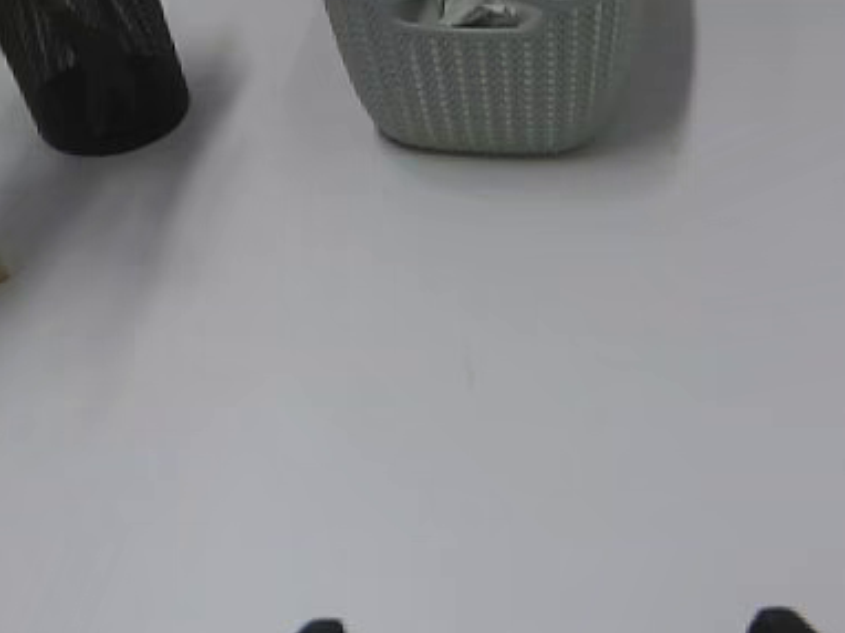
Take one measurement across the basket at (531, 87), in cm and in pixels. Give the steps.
Physical span: about 12.9 cm
Opposite edges: (348, 68), (627, 68)
Span in the image = 627 - 348 = 279 px
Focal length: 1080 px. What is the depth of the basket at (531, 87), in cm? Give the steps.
Depth = focal length * physical span / span in the image = 1080 * 12.9 / 279 = 49.9 cm
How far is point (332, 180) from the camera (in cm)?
52.2
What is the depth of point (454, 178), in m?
0.521
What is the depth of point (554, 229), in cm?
49.7
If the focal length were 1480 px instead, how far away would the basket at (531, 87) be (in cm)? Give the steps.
Depth = focal length * physical span / span in the image = 1480 * 12.9 / 279 = 68.4 cm
